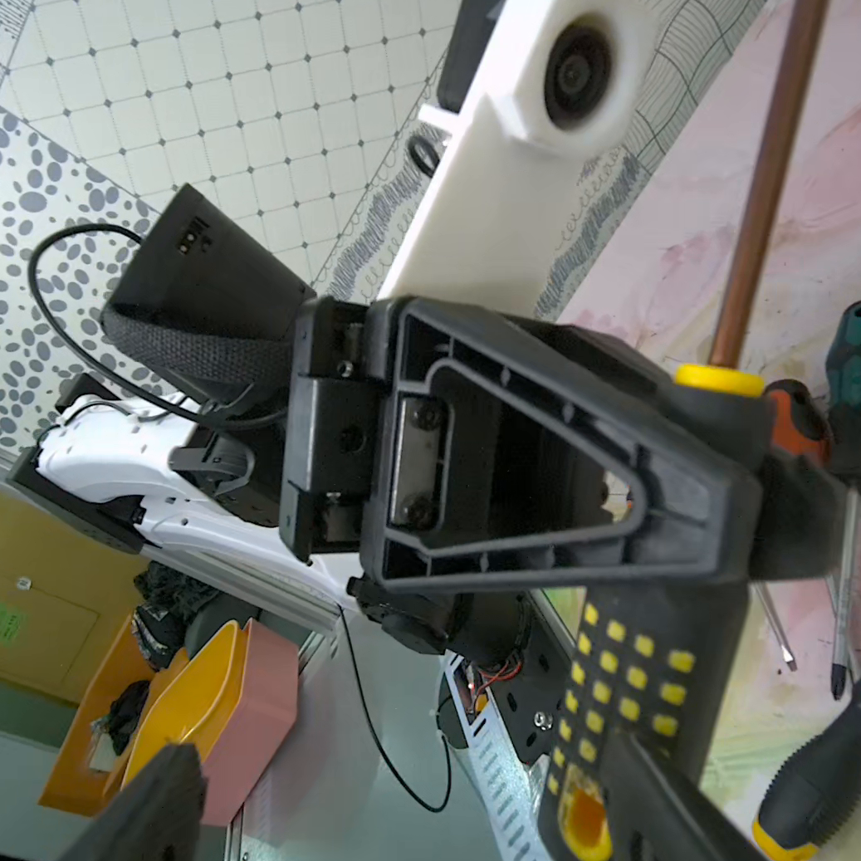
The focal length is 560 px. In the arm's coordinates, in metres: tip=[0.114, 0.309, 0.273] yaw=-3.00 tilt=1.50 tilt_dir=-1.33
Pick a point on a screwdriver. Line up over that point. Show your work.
Screwdriver: at (812, 799)
Spot straight below the gripper: (556, 837)
Gap right in the image ≈ -0.019 m, after correcting for the viewing angle (in raw pixels, the point is right of the landing spot)
Gap up in the image ≈ 0.074 m
Image right, in the arm's axes = (cos(yaw), sin(yaw)) = (cos(-3.00), sin(-3.00)) = (-0.990, -0.141)
Image up, in the arm's axes = (-sin(yaw), cos(yaw)) = (0.141, -0.990)
Move = gap right × image right + gap up × image up = -0.019 × (-0.990, -0.141) + 0.074 × (0.141, -0.990) = (0.029, -0.071) m
Goal = tip + move = (0.114, 0.309) + (0.029, -0.071) = (0.143, 0.238) m
Distance to move = √(0.029² + (-0.071)²) = 0.077 m
Lined up before moving (within 0.02 m)? 0.077 ≥ 0.02, so no
